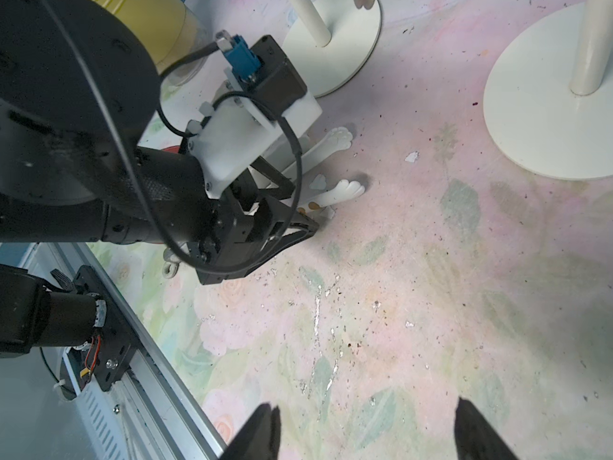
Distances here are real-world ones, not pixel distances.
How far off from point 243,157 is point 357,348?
6.60 inches

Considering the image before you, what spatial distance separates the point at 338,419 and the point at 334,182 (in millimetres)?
201

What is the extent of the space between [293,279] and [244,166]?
137 mm

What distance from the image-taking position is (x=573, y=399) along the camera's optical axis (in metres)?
0.172

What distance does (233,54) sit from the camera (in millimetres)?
199

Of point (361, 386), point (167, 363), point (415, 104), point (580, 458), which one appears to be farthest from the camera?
point (167, 363)

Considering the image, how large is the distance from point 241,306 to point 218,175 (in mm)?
178

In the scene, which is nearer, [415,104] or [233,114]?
[233,114]

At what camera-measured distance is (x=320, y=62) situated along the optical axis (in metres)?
0.374

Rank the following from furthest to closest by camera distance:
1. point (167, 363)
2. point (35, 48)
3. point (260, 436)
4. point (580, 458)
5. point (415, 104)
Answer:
point (167, 363) > point (415, 104) > point (580, 458) > point (35, 48) > point (260, 436)

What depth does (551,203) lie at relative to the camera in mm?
205

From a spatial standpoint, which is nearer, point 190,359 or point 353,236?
point 353,236

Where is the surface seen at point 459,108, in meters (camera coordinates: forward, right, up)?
(0.265, 0.137, 0.100)

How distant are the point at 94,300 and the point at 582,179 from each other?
1.834ft

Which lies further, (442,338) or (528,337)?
(442,338)

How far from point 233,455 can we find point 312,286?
23.1 centimetres

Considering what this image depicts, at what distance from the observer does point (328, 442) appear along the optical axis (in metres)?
0.257

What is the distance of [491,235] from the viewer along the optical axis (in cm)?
22.4

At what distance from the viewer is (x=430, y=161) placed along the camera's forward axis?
10.57 inches

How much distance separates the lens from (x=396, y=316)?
0.251 m

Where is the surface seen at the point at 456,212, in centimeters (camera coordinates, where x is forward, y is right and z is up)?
(24.4, 12.3, 1.3)

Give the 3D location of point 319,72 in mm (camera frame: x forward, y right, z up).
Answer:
(370, 18, 169)

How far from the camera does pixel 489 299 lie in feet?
0.702
